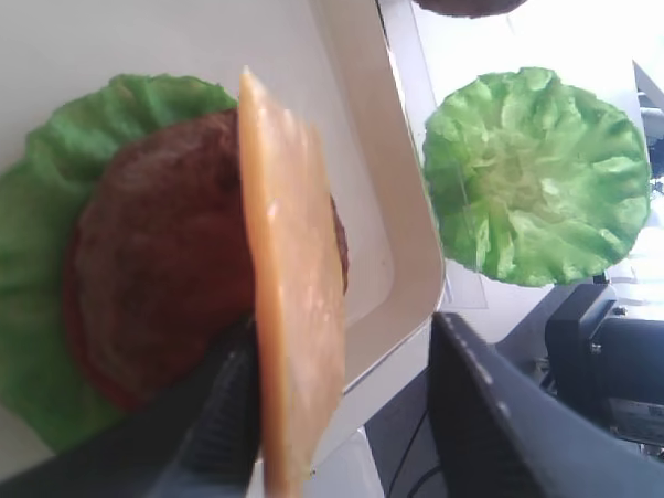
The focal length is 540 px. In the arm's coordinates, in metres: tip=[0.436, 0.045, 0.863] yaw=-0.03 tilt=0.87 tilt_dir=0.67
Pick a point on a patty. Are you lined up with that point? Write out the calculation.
Patty: pixel (159, 288)
Going straight down, the gripper lands at: (168, 316)
Offset right in the image ≈ -0.024 m
Offset up in the image ≈ 0.010 m
Image right, in the arm's axes = (cos(yaw), sin(yaw)) = (cos(-0.03), sin(-0.03)) = (1.000, -0.030)
Image up, in the arm's axes = (-sin(yaw), cos(yaw)) = (0.030, 1.000)
Move = offset right * image right + offset up * image up = -0.024 * (1.000, -0.030) + 0.010 * (0.030, 1.000) = (-0.024, 0.011) m
Target = tip + move = (0.436, 0.045) + (-0.024, 0.011) = (0.412, 0.056) m
Length of the move = sqrt((-0.024)^2 + 0.011^2) = 0.026 m
Lined up (within 0.02 m)? 0.026 >= 0.02, so no
